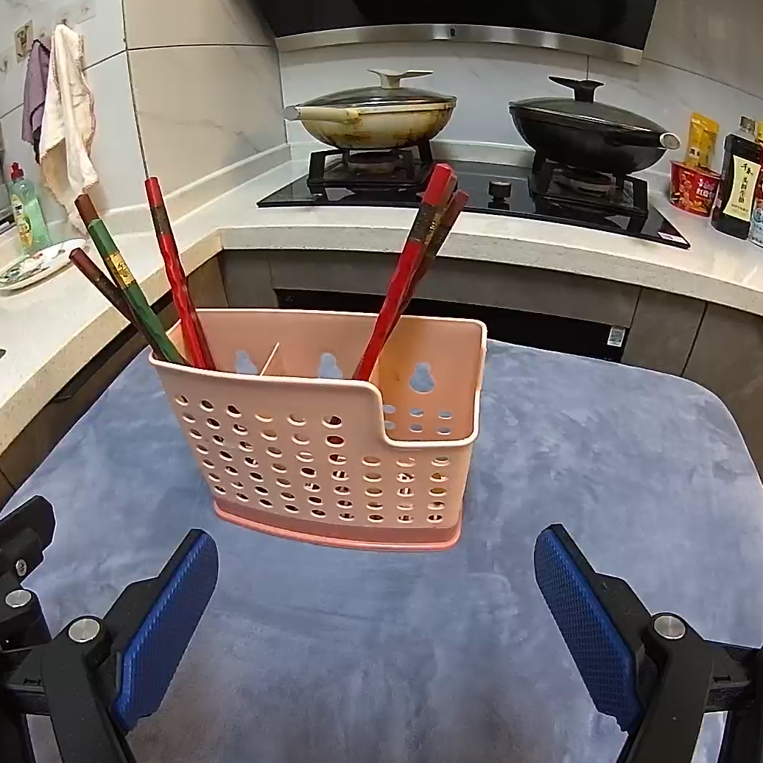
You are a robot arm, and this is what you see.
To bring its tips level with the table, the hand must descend sixteen centimetres.
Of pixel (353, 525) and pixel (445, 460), pixel (445, 460) is higher.
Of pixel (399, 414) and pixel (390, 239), pixel (390, 239) is lower.
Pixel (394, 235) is four centimetres above the table.
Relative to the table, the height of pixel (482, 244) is four centimetres.
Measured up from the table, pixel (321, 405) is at thirteen centimetres.
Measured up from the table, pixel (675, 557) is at zero centimetres.
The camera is twenty-eight centimetres above the table.
